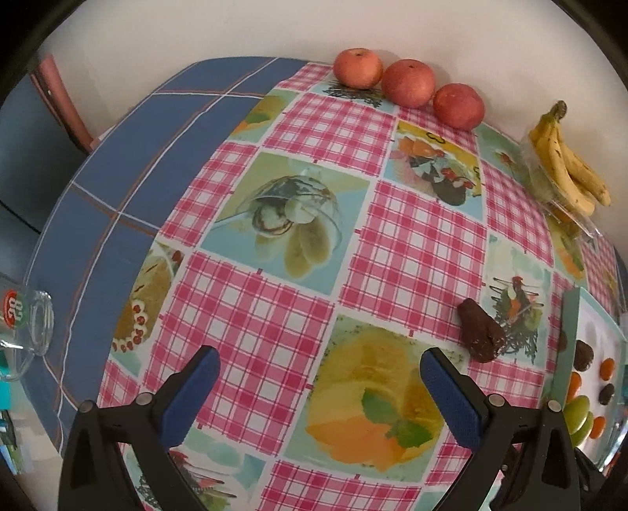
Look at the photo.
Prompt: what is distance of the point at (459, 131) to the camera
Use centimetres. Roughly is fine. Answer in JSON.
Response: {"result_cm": 26}

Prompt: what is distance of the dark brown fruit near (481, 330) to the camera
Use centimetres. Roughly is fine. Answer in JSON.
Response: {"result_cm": 15}

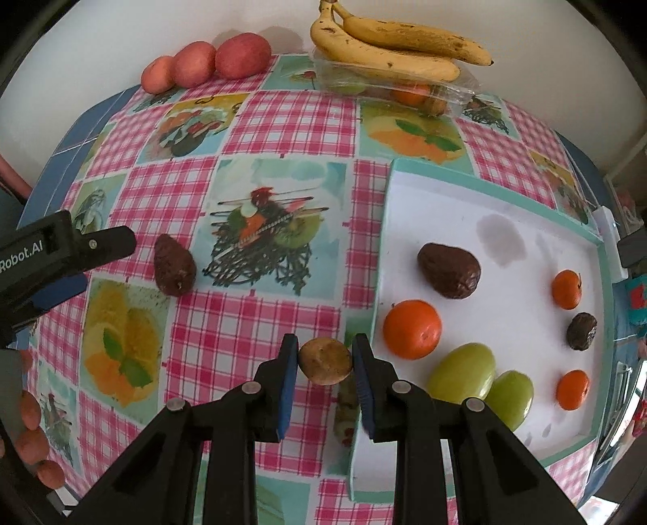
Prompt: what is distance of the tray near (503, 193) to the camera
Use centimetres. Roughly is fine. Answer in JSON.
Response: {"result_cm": 16}

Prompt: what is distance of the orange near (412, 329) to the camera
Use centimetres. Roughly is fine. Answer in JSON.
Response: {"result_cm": 13}

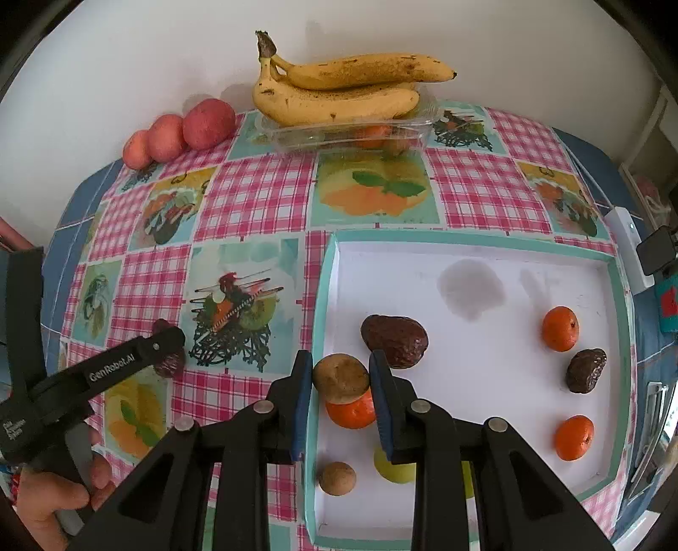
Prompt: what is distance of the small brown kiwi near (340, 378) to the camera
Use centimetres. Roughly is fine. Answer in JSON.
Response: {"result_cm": 11}

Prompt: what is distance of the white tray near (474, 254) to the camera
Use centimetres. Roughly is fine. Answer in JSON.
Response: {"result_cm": 19}

